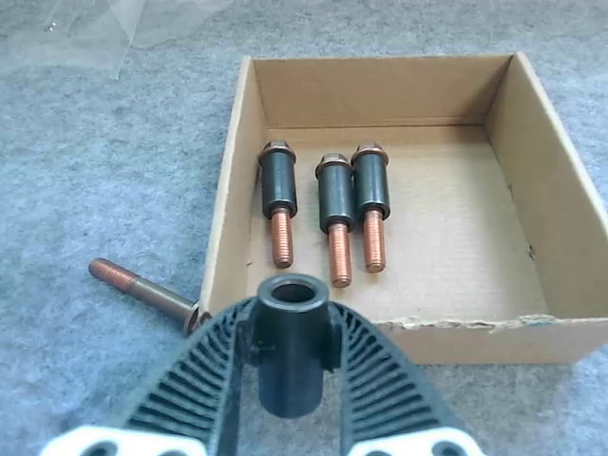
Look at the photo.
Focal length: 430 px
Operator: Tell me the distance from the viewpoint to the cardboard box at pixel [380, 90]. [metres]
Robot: In this image, the depth of the cardboard box at pixel [380, 90] is roughly 0.247 metres.
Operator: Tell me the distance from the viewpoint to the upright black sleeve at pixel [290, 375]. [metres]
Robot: In this image, the depth of the upright black sleeve at pixel [290, 375] is roughly 0.118 metres.
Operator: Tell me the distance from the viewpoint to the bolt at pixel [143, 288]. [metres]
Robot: In this image, the depth of the bolt at pixel [143, 288] is roughly 0.200 metres.
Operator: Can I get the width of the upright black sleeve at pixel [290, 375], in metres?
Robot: For the upright black sleeve at pixel [290, 375], the width is 0.023 metres.
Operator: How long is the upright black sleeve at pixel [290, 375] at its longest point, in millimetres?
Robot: Tip to tip, the upright black sleeve at pixel [290, 375] measures about 41 millimetres.
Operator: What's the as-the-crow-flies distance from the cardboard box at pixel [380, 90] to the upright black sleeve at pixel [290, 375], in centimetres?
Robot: As the crow flies, the cardboard box at pixel [380, 90] to the upright black sleeve at pixel [290, 375] is 18.2 centimetres.
